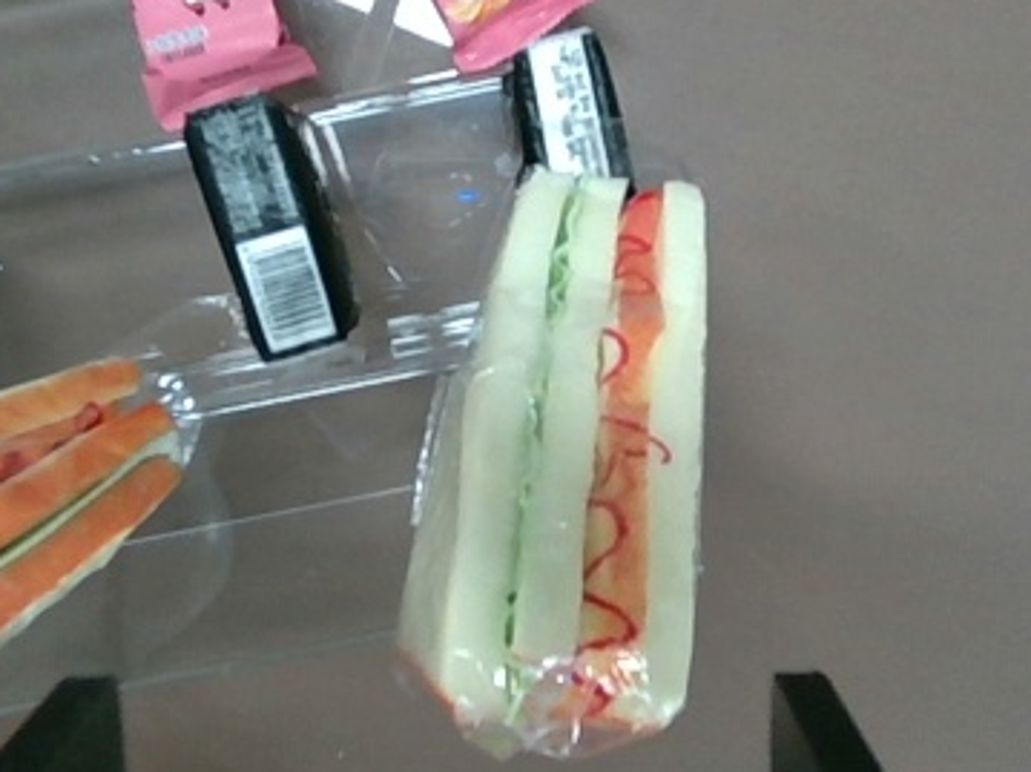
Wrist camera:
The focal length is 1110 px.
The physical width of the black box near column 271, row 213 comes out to 0.03 meters.
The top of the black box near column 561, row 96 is 0.14 meters above the work surface.
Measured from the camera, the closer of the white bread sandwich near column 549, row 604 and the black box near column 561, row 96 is the white bread sandwich.
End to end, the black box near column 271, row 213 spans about 0.07 meters.
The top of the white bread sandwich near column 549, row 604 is 0.26 meters above the work surface.
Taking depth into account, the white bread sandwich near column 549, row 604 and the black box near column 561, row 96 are 0.15 meters apart.
